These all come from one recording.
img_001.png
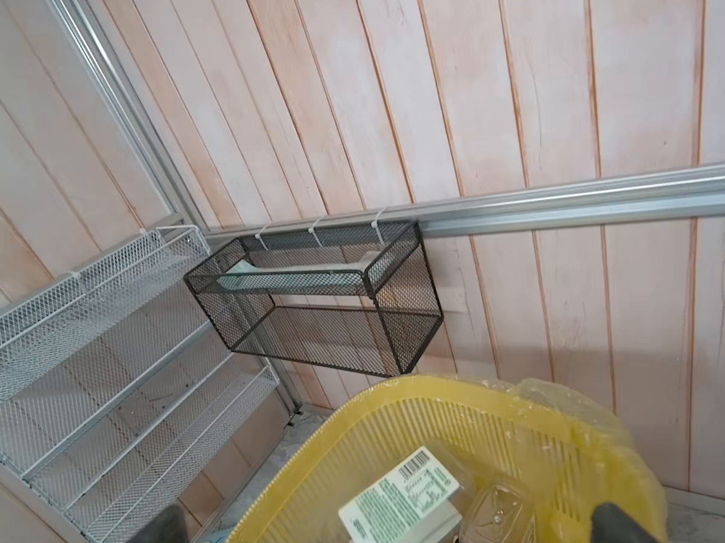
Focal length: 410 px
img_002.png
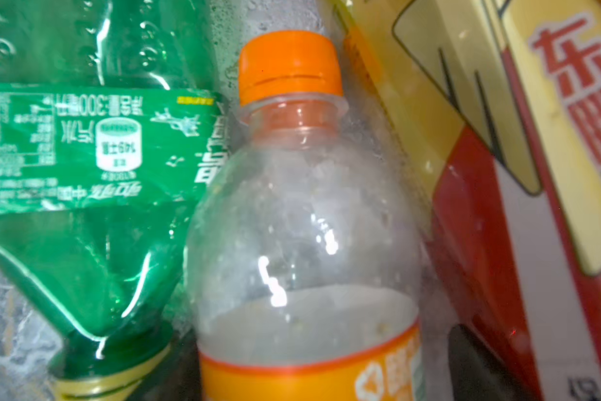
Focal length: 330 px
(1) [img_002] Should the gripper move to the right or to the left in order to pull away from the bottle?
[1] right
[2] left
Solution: 1
